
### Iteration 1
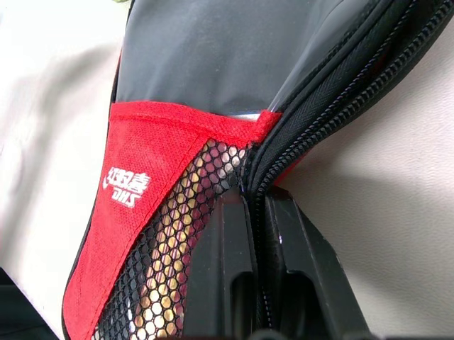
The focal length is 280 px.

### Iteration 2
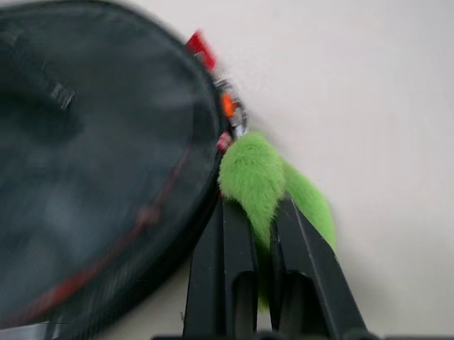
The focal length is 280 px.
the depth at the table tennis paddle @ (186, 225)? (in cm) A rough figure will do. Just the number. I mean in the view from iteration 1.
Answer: 10
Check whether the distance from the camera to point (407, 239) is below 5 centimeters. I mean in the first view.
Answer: No.
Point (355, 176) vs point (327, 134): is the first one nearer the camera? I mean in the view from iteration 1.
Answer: No.
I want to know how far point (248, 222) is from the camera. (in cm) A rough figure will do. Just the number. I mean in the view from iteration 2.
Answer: 7
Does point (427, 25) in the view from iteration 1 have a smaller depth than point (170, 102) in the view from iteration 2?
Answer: Yes.
